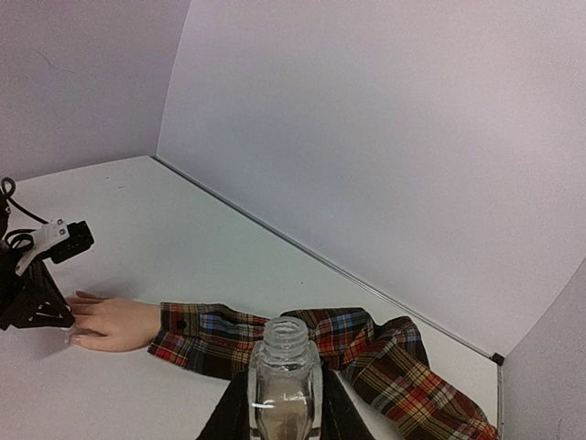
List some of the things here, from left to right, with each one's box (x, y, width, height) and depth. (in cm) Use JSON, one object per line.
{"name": "mannequin hand", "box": [67, 292, 93, 60], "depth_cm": 35.0}
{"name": "plaid shirt sleeve", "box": [148, 302, 348, 138], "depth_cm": 38.3}

